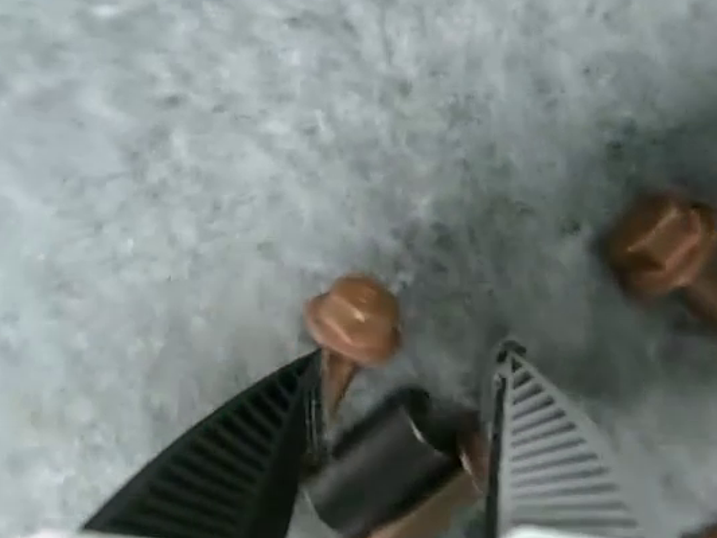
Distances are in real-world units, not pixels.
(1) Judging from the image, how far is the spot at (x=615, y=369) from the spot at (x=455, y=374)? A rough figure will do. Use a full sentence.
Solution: The distance from the spot at (x=615, y=369) to the spot at (x=455, y=374) is 0.04 m.
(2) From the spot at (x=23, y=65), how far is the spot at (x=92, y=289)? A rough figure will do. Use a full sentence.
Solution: As the crow flies, the spot at (x=23, y=65) to the spot at (x=92, y=289) is 0.06 m.
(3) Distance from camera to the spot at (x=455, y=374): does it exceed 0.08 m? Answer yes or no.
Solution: Yes
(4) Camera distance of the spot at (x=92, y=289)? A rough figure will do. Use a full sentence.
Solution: The distance from the camera to the spot at (x=92, y=289) is 0.16 m.
